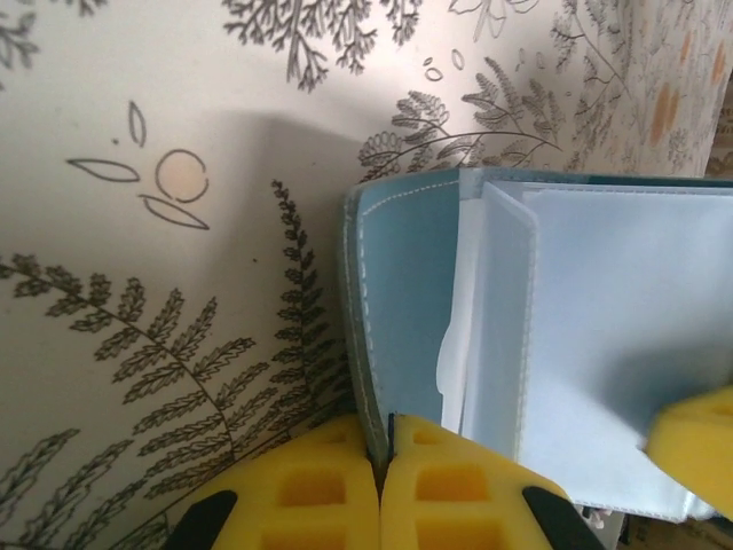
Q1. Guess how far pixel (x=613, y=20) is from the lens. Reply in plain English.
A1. Approximately 18 cm.

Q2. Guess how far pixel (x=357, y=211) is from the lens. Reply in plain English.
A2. Approximately 8 cm.

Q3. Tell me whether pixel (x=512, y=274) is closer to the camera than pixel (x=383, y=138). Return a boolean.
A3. false

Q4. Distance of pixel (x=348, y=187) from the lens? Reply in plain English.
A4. 9 cm or so.

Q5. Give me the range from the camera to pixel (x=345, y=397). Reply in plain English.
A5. Looks like 10 cm.

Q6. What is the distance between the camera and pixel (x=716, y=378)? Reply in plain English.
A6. Its depth is about 12 cm.

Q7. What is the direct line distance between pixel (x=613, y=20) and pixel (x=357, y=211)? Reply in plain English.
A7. Roughly 17 cm in a straight line.

